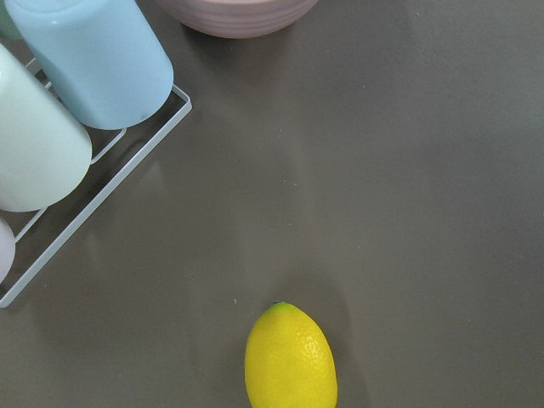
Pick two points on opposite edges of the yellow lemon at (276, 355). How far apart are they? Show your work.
True span ~ 6.1 cm
Opposite edges: (246, 355), (331, 355)
Span in pixels = 331 - 246 = 85 px
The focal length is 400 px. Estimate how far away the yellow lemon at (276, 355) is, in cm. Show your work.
Distance = focal length * true span / span in pixels = 400 * 6.1 / 85 = 28.7 cm
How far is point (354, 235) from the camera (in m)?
0.344
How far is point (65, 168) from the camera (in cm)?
24.0
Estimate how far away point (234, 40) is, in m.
0.379
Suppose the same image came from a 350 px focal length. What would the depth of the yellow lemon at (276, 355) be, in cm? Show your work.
Distance = focal length * true span / span in pixels = 350 * 6.1 / 85 = 25.1 cm
